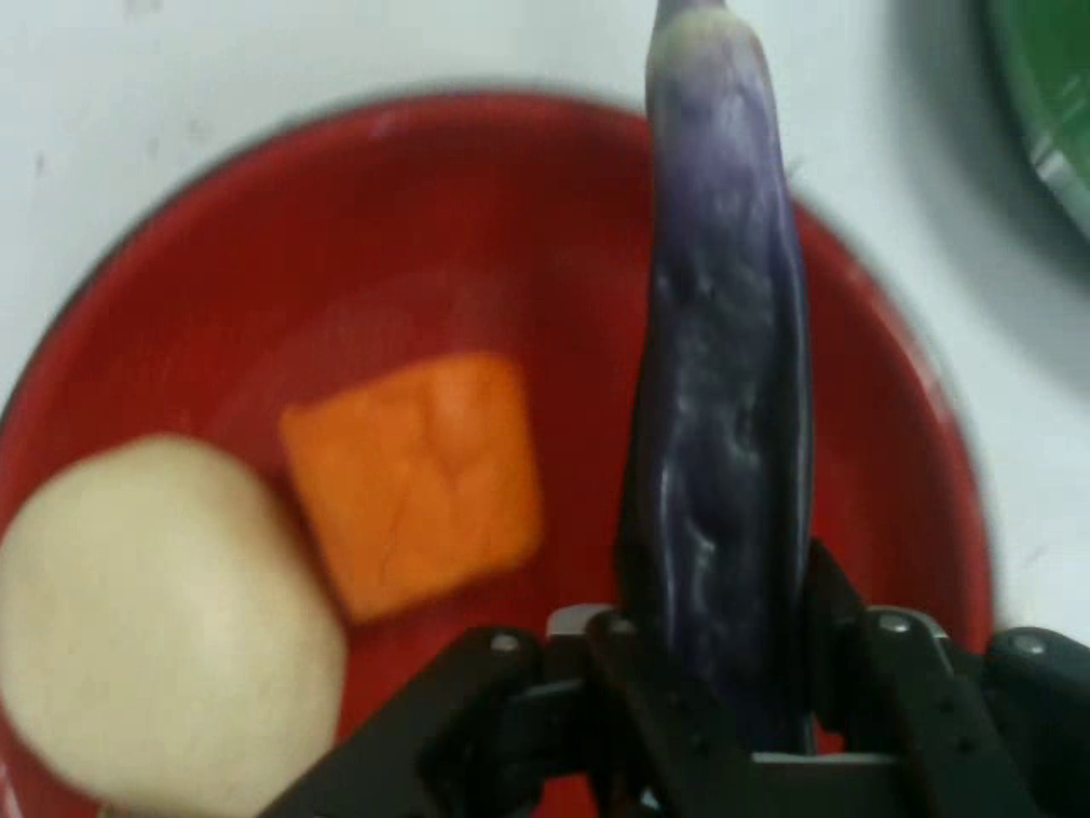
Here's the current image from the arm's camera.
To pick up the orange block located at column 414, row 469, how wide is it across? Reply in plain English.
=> Just about 53 millimeters.
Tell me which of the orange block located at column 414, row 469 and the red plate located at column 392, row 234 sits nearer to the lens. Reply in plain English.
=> The nearer one is the orange block.
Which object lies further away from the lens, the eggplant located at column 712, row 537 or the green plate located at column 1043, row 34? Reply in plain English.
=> It would be the green plate.
